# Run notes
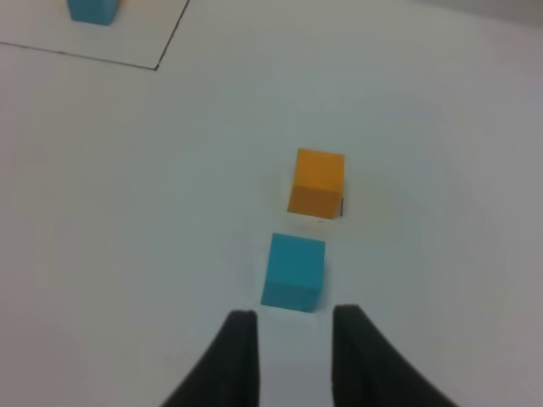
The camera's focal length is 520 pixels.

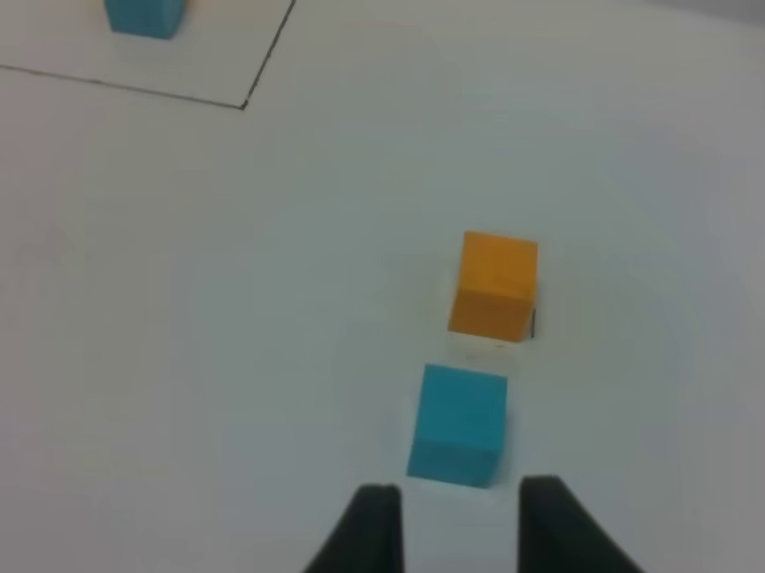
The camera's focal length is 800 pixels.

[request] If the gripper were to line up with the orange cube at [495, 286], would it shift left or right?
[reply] Hmm, right.
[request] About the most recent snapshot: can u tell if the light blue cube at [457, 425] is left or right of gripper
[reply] Hmm, right.
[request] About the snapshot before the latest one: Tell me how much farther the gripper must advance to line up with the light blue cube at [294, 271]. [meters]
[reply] I'd say 0.215 meters.
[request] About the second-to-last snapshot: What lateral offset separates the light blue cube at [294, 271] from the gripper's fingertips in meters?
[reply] It comes to 0.019 meters to the right.
